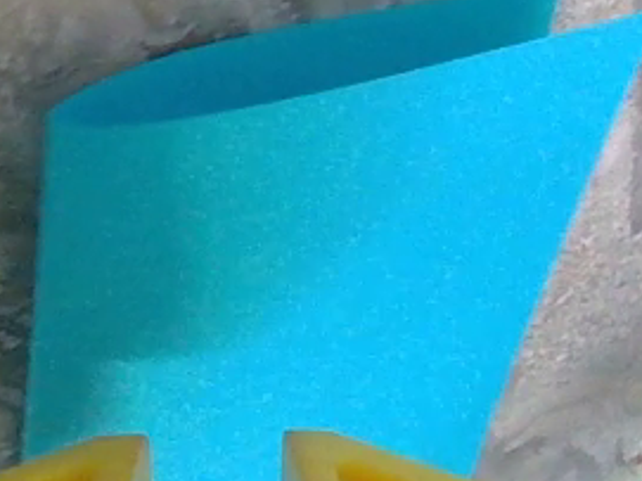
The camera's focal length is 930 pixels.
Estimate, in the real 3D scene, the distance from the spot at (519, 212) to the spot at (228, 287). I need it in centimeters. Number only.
4
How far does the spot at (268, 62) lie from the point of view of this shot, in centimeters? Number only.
10
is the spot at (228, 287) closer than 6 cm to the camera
no
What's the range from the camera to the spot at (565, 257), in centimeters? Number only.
20
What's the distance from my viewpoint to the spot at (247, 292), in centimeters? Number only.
11
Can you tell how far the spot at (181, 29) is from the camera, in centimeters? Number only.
9
